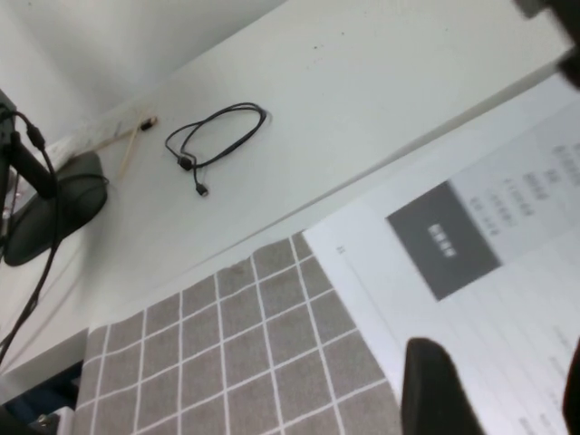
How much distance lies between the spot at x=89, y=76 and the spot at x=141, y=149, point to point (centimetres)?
29.0cm.

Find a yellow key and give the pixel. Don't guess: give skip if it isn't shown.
skip

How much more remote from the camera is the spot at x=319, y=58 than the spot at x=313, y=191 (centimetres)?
20.6cm.

